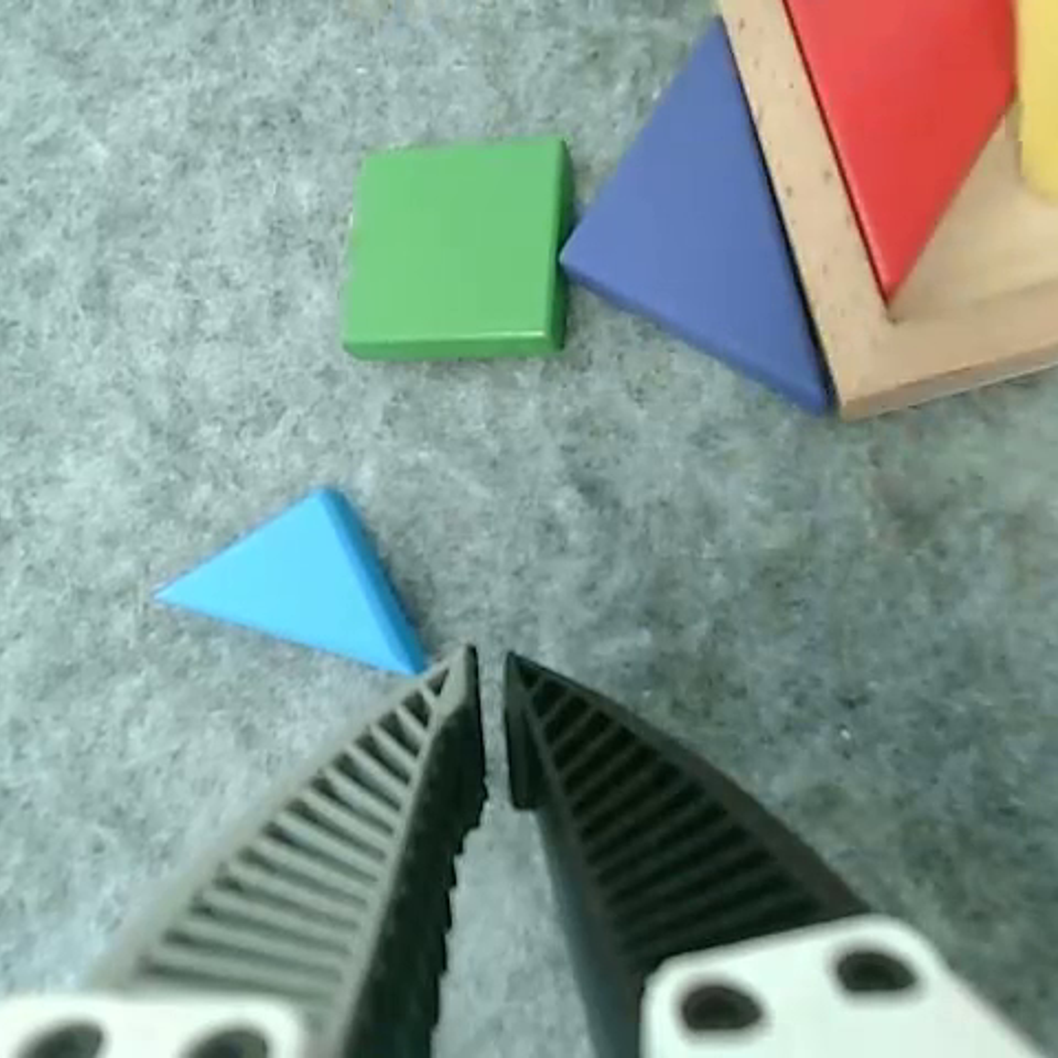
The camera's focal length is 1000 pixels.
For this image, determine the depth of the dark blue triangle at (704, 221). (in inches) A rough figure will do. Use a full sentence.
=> Measured from the camera, the dark blue triangle at (704, 221) is 6 inches away.
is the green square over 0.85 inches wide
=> yes
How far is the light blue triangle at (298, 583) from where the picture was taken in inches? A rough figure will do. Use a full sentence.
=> The picture puts the light blue triangle at (298, 583) at a depth of 6 inches.
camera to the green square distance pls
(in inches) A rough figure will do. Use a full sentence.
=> Measured from the camera, the green square is 6 inches away.
